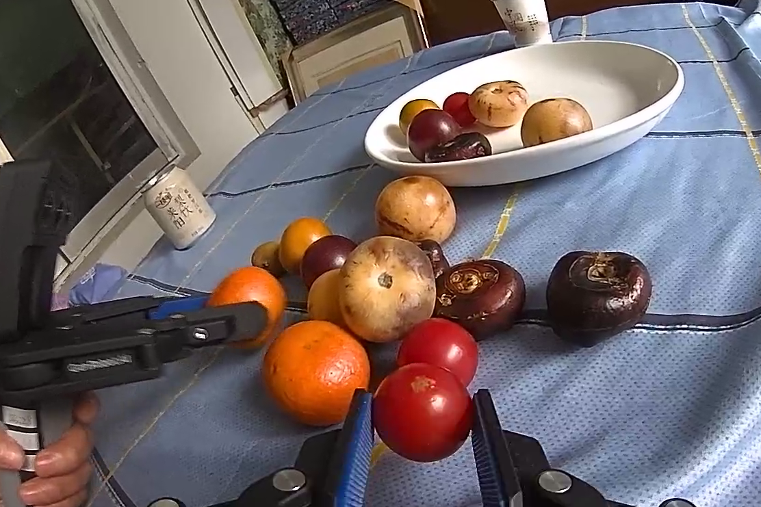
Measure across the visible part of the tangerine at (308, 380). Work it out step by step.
Physical size: about 4.1 cm
Edge pixels: (286, 411), (345, 330)
Size in pixels = sqrt((345 - 286)^2 + (411 - 330)^2) = 100 px
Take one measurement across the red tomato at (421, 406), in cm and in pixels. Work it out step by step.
Physical size: about 2.8 cm
Edge pixels: (421, 363), (421, 461)
Size in pixels = 461 - 363 = 98 px
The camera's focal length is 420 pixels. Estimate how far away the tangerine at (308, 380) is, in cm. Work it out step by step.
Depth = focal length * physical size / size in pixels = 420 * 4.1 / 100 = 17.2 cm
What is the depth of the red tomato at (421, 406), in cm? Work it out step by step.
Depth = focal length * physical size / size in pixels = 420 * 2.8 / 98 = 12.0 cm
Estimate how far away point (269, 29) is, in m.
1.458
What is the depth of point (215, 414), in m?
0.207
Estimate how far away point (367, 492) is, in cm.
14.2
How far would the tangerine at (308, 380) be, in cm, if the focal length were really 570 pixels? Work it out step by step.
Depth = focal length * physical size / size in pixels = 570 * 4.1 / 100 = 23.4 cm
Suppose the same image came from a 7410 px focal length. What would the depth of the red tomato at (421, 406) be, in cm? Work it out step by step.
Depth = focal length * physical size / size in pixels = 7410 * 2.8 / 98 = 211.7 cm
